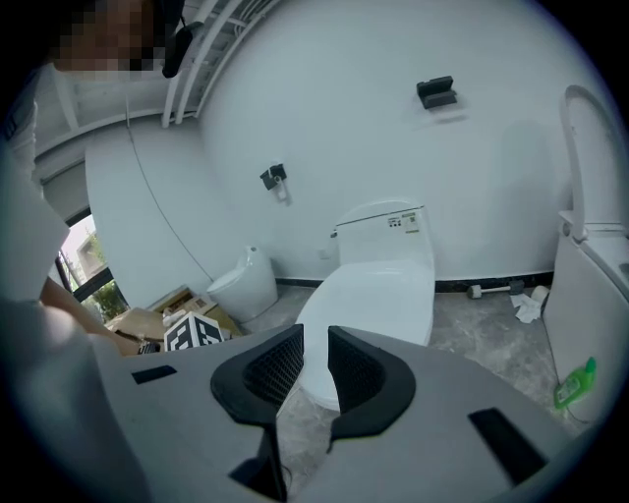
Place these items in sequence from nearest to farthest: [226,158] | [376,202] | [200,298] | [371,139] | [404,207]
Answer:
[404,207]
[376,202]
[371,139]
[200,298]
[226,158]

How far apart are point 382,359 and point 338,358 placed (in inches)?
1.60

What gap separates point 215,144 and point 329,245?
1724mm

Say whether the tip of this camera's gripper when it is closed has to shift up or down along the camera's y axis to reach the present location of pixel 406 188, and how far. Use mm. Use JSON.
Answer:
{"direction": "up", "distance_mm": 392}

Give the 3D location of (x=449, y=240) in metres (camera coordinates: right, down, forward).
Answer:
(0.699, -0.075, 0.631)

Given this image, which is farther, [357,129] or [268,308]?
[268,308]

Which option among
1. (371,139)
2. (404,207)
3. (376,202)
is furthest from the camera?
(371,139)

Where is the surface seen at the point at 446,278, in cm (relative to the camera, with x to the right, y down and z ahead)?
(76.3, 14.4, 70.8)

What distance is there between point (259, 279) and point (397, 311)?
3.802ft

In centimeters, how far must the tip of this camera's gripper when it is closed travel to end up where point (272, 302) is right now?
138.9

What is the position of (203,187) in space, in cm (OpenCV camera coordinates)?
(-135.1, -79.8, 141.8)

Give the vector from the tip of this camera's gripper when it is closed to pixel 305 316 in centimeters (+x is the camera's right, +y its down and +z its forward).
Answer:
(-3.0, 13.1, 30.9)

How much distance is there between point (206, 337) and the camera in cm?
15.8

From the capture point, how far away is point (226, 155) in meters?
1.244

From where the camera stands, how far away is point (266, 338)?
0.268ft

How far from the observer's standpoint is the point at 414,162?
0.578 metres

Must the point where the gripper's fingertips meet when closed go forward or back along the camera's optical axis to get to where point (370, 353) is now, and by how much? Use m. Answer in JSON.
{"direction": "back", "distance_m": 0.039}

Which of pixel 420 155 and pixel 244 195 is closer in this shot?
pixel 420 155

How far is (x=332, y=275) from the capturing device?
0.544 metres

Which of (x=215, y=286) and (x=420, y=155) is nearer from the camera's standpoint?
(x=420, y=155)

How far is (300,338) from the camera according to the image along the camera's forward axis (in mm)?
98

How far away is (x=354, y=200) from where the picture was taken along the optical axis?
846mm

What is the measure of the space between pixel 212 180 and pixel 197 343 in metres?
2.053

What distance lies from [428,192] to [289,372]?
0.861 metres

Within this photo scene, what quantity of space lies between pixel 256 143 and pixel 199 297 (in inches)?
50.83

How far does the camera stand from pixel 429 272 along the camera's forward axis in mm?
440

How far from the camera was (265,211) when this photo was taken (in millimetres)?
1298
